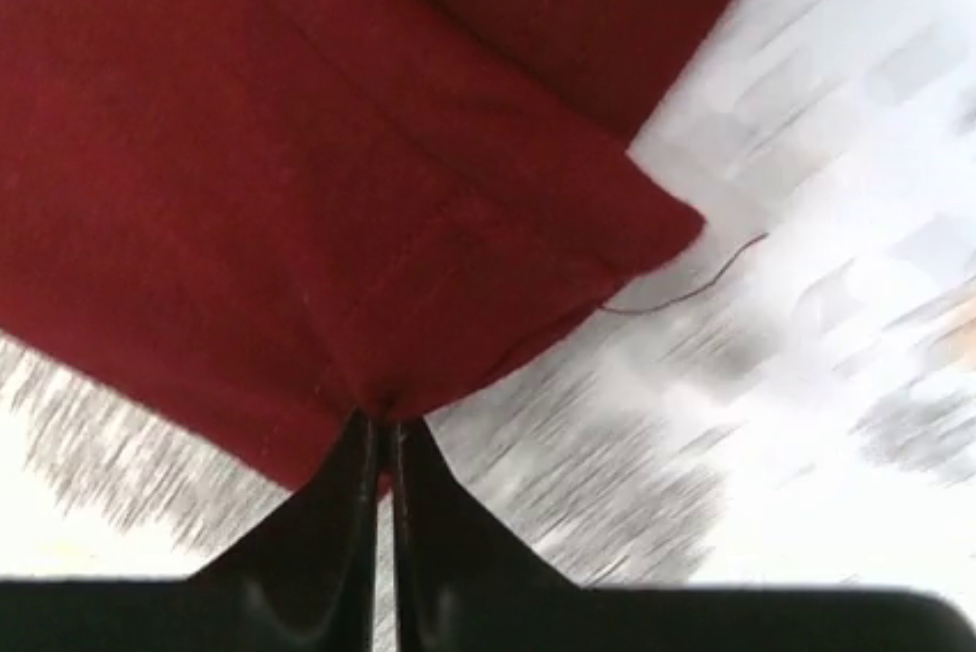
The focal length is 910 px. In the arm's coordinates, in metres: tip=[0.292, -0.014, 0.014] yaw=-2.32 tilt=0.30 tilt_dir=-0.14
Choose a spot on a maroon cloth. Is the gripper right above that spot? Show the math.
Maroon cloth: at (238, 67)
Going straight down, the gripper lands at: (392, 400)
Offset right in the picture ≈ -0.023 m
Offset up in the picture ≈ 0.057 m
Picture right, in the arm's axes = (cos(yaw), sin(yaw)) = (cos(-2.32), sin(-2.32)) = (-0.681, -0.732)
Picture up, in the arm's axes = (-sin(yaw), cos(yaw)) = (0.732, -0.681)
Move = offset right × picture right + offset up × picture up = -0.023 × (-0.681, -0.732) + 0.057 × (0.732, -0.681) = (0.057, -0.022) m
Target = tip + move = (0.292, -0.014) + (0.057, -0.022) = (0.349, -0.036) m
Length of the move = √(0.057² + (-0.022)²) = 0.061 m
Lined up (within 0.02 m)? 0.061 ≥ 0.02, so no
